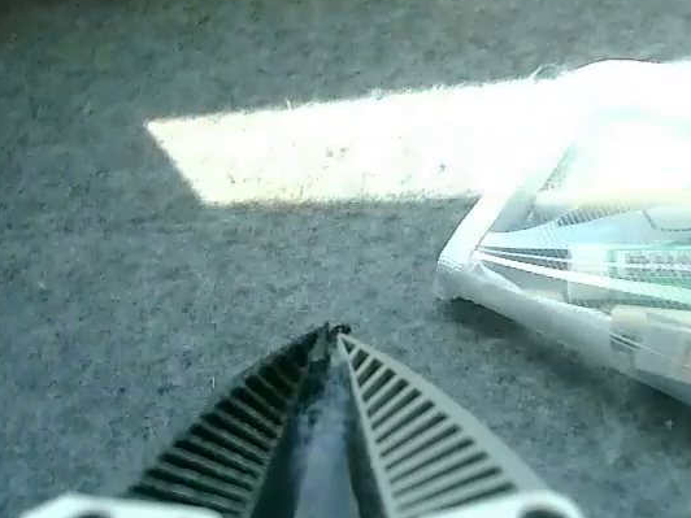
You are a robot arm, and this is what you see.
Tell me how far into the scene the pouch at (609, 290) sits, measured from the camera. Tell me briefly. Depth: 19.5 cm.
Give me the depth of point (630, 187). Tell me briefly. Somewhere near 23.0 cm.
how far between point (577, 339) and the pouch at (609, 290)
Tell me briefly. I'd say 2.0 cm.
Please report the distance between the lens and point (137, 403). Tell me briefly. Maybe 22.9 cm.
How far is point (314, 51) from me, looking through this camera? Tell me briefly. It's 30.4 cm away.
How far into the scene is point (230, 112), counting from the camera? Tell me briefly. The depth is 29.5 cm.
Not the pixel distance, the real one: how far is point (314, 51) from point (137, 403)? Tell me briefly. 19.2 cm
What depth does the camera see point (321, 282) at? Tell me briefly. Estimated at 23.8 cm.
